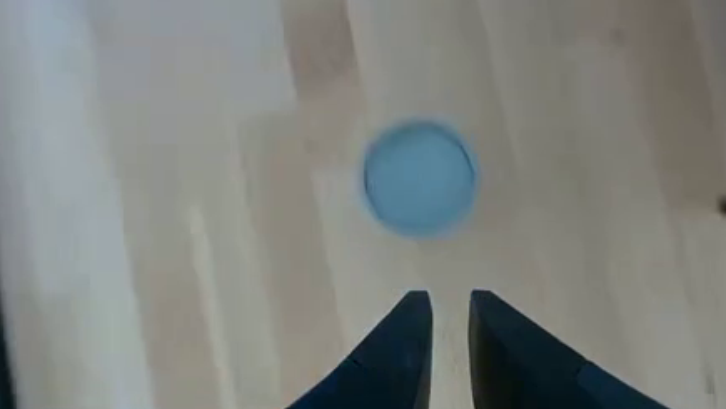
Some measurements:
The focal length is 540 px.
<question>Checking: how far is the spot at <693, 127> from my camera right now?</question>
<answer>roughly 360 mm</answer>
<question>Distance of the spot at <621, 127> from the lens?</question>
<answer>roughly 365 mm</answer>
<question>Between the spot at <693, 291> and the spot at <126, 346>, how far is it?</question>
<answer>roughly 396 mm</answer>
